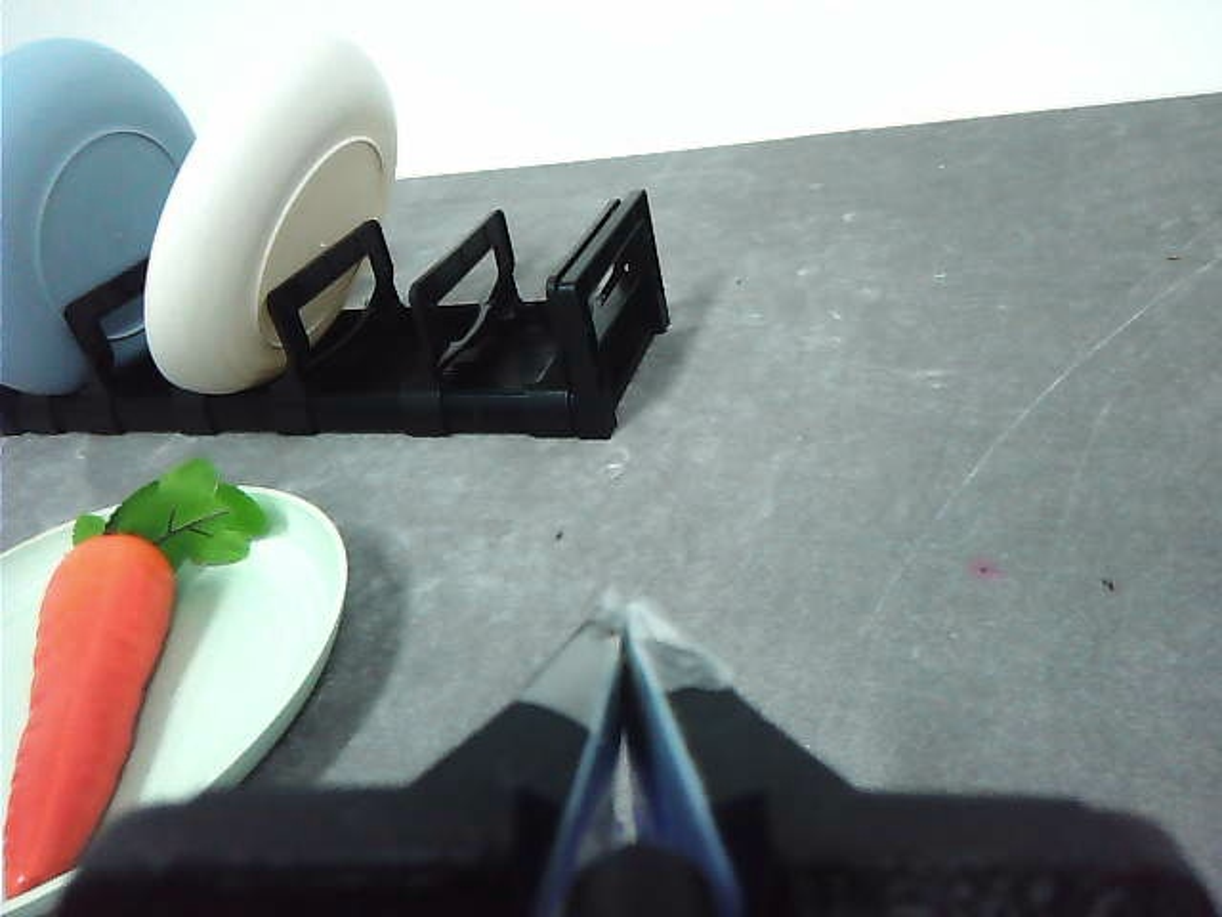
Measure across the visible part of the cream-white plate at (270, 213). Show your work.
True size: about 17.8 cm
Edge pixels: (161, 369), (365, 55)
Size in pixels = sqrt((365 - 161)^2 + (369 - 55)^2) = 374 px
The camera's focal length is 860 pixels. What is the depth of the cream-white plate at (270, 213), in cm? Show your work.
Distance = focal length * true size / size in pixels = 860 * 17.8 / 374 = 40.9 cm
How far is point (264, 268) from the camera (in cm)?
40.2
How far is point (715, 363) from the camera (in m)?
0.440
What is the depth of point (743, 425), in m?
0.388
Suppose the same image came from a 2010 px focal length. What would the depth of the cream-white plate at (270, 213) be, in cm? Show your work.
Distance = focal length * true size / size in pixels = 2010 * 17.8 / 374 = 95.7 cm
